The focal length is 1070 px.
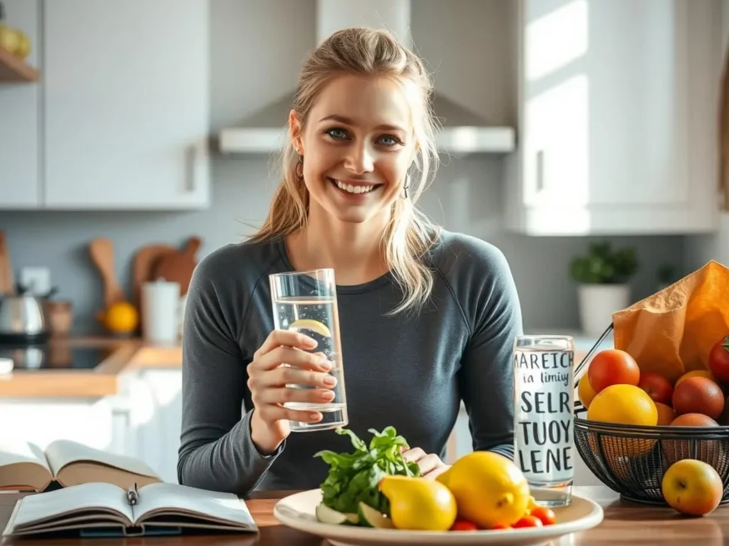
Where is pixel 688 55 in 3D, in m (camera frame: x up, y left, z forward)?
(0.72, -1.08, 3.56)

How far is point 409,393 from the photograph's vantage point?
1771 mm

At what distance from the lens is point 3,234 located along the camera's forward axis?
12.5 feet

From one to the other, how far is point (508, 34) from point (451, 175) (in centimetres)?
55

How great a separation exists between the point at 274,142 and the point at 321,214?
1.60 m

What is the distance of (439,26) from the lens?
3.91 meters

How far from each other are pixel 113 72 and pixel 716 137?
2018 mm

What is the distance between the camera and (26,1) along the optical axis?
348cm

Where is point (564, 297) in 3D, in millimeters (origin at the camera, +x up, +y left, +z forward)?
(-90, -747, 3994)

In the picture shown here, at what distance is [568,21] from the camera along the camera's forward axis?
3.52 meters

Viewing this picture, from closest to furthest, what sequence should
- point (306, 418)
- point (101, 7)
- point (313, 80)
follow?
1. point (306, 418)
2. point (313, 80)
3. point (101, 7)

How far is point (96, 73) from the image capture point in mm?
3512

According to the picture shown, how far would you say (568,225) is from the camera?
356cm

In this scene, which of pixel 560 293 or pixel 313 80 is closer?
pixel 313 80

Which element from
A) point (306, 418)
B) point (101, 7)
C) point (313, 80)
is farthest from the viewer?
point (101, 7)

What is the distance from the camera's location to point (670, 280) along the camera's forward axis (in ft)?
12.9

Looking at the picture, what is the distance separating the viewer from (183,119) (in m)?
3.54

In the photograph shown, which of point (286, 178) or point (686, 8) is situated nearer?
point (286, 178)

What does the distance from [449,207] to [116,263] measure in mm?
1244

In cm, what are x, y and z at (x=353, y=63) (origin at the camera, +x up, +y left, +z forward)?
(34, 2, 174)

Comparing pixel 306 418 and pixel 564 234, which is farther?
pixel 564 234

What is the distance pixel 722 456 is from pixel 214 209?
9.30ft

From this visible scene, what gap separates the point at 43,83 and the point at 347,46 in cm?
204
